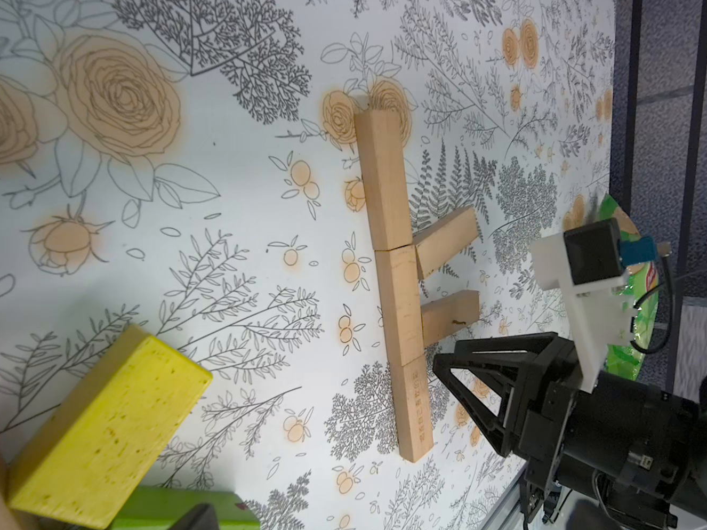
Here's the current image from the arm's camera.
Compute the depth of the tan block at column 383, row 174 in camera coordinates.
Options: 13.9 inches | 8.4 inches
8.4 inches
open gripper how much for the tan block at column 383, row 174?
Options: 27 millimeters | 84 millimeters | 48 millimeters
27 millimeters
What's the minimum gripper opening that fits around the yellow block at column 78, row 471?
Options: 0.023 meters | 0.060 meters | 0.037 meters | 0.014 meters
0.037 meters
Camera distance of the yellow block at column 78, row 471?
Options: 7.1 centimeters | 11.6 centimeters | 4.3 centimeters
11.6 centimeters
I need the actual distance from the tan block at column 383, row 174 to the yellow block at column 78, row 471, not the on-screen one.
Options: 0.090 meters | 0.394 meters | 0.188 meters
0.188 meters
